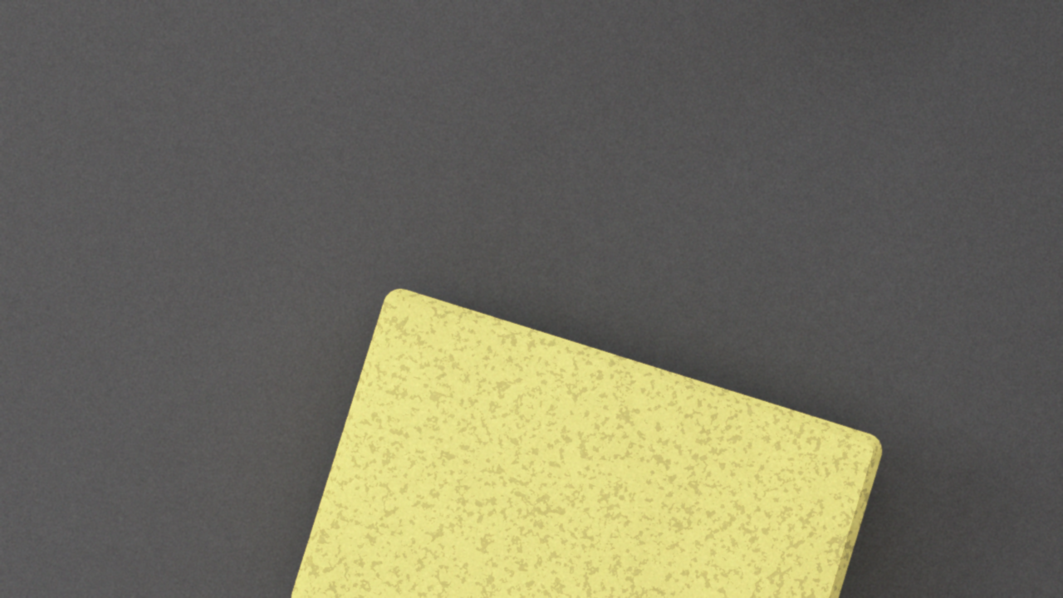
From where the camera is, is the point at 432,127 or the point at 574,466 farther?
the point at 432,127

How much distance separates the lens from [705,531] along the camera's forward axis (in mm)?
410

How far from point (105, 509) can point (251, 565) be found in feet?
0.101

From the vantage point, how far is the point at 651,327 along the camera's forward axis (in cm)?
43.8

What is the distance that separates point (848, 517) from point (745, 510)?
1.9 cm

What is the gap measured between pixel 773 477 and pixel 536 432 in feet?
0.148

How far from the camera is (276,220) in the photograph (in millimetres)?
439

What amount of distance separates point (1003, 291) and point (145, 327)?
0.171 metres

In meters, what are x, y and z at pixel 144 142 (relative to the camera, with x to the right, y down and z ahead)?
(-0.077, -0.031, 0.440)

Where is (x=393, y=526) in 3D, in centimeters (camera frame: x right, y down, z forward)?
(-2.6, 4.2, 41.0)

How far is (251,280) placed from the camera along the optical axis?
439 mm

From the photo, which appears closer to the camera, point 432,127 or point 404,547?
point 404,547

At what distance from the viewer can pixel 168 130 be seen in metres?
0.440

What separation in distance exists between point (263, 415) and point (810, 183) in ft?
0.388

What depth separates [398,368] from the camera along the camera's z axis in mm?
411

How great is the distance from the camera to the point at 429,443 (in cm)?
41.1

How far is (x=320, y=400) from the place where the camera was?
0.437 metres

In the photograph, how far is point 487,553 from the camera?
41.0 cm

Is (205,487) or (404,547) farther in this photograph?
(205,487)

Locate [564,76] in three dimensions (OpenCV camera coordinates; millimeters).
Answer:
(7, -44, 441)

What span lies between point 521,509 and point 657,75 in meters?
0.093
